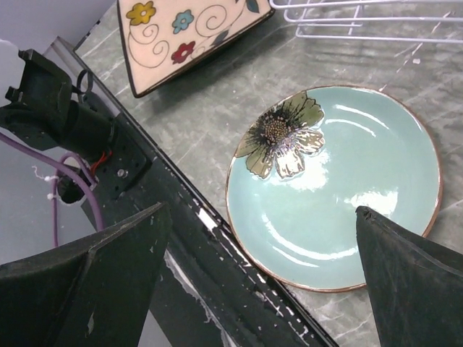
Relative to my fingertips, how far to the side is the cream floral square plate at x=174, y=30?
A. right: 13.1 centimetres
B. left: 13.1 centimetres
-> B. left: 13.1 centimetres
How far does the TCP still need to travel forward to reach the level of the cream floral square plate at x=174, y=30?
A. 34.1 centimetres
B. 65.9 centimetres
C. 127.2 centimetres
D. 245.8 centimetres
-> A. 34.1 centimetres
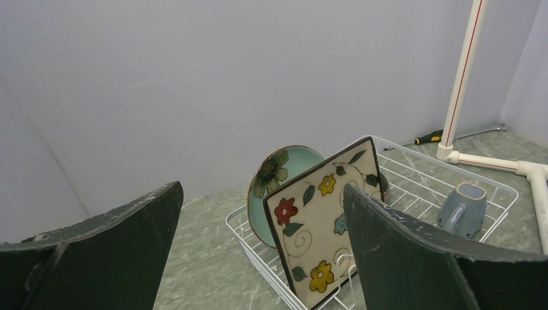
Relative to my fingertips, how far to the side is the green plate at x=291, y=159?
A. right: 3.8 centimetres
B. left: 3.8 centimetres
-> A. right: 3.8 centimetres
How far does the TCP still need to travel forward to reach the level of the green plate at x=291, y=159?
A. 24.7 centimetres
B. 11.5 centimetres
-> A. 24.7 centimetres
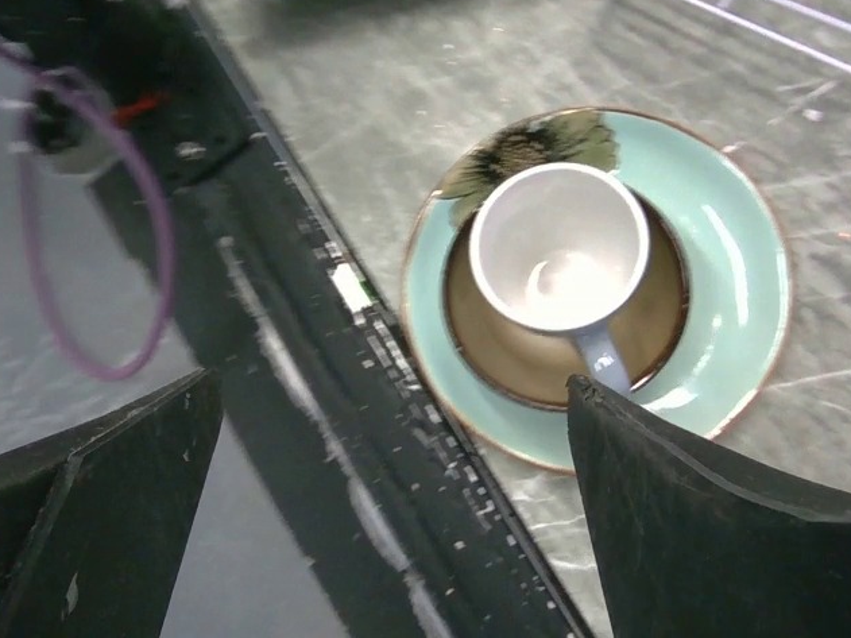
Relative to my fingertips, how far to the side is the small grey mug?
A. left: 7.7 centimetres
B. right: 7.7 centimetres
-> B. right: 7.7 centimetres
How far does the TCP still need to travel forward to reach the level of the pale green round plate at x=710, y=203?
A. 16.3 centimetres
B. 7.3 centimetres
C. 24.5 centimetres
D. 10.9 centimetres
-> A. 16.3 centimetres
